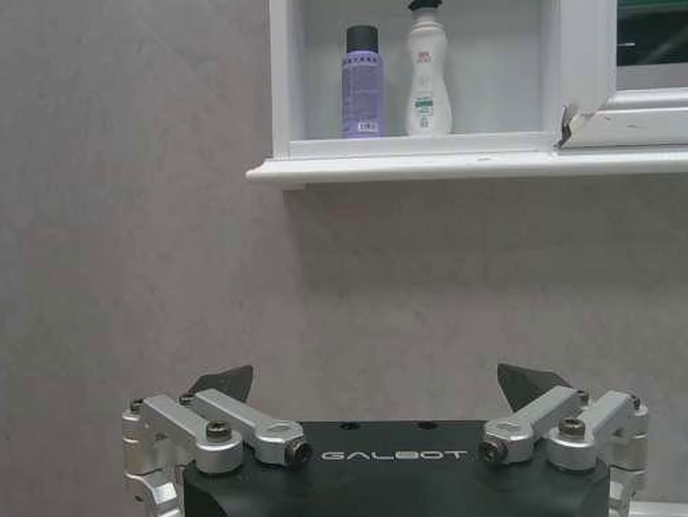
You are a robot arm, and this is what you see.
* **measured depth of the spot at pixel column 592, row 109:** 49.4 cm
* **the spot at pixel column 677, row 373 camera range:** 58.4 cm
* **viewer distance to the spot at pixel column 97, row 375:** 67.4 cm
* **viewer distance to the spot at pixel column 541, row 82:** 58.5 cm
